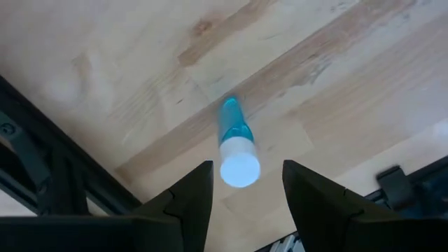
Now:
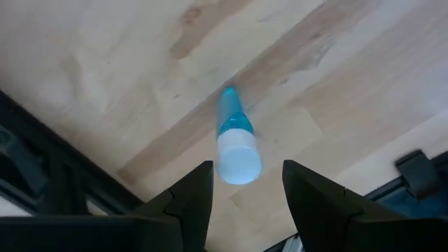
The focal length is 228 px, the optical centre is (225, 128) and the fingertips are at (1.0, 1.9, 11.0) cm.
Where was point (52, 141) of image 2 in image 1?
[56, 135]
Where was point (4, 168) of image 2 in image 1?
[5, 159]
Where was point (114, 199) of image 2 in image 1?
[113, 198]
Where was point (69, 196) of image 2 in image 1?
[70, 191]
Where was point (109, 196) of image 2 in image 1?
[107, 193]
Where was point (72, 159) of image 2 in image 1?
[74, 154]
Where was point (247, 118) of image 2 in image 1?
[248, 127]
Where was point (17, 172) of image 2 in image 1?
[20, 165]
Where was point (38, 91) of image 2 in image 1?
[45, 85]
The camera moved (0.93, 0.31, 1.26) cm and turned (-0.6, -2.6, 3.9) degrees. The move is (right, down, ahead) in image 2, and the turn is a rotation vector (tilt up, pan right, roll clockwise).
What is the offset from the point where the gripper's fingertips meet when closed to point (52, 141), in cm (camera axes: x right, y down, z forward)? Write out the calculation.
Same point in image 1: (56, 135)
Lens distortion: small
With the camera's turn undone = (56, 135) rotated by (0.6, 2.6, -3.9) degrees = (72, 143)
Parallax in x = 72 - 52 = 20 px
Pixels from centre = 72 - 225 = -153 px
Depth = (focal length × move right - pixels from centre × move ahead) / parallax = (228 × 0.93 - (-153) × 1.26) / 20 = (212.04 - (-192.78)) / 20 = 404.82 / 20 = 20.2 cm
Right of the camera ≈ -15.6 cm
Down from the camera ≈ 1.2 cm
Offset = (right, down, depth) - fingertips = (-15.6, 1.2, 20.2) - (1.0, 1.9, 11.0) = (-16.6, -0.7, 9.2) cm
Would the fingertips close on that exact spot? no
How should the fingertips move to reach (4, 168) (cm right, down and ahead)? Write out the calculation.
Same point in image 1: (5, 159)
Lens distortion: small
With the camera's turn undone = (5, 159) rotated by (0.6, 2.6, -3.9) degrees = (27, 169)
Parallax in x = 27 - 4 = 23 px
Pixels from centre = 27 - 225 = -198 px
Depth = (focal length × move right - pixels from centre × move ahead) / parallax = (228 × 0.93 - (-198) × 1.26) / 23 = (212.04 - (-249.48)) / 23 = 461.52 / 23 = 20.1 cm
Right of the camera ≈ -19.8 cm
Down from the camera ≈ 3.6 cm
Offset = (right, down, depth) - fingertips = (-19.8, 3.6, 20.1) - (1.0, 1.9, 11.0) = (-20.8, 1.7, 9.1) cm
Would the fingertips close on that exact spot? no
